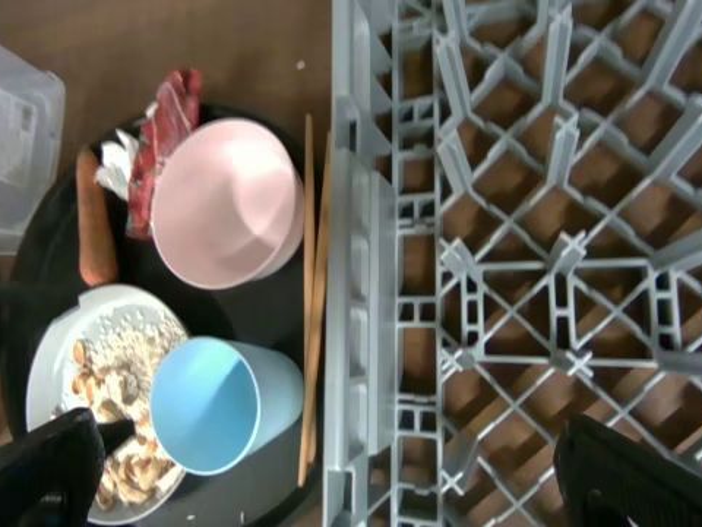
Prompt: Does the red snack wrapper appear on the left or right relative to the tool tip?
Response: Easy: left.

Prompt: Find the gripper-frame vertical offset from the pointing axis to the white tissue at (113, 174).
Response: Move 31 mm down.

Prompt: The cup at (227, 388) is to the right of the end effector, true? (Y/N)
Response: N.

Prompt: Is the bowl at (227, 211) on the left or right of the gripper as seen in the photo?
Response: Easy: left.

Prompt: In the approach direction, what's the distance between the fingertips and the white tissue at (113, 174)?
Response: That'd be 335 mm.

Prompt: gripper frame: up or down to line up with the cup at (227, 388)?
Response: To aim directly at the cup at (227, 388), the end effector must shift, in its own frame, down.

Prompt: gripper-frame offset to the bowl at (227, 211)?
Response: Move the gripper 78 mm left, 51 mm down and 293 mm forward.

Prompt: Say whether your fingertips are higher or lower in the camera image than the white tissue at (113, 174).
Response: In the camera image, the fingertips appear lower than the white tissue at (113, 174).

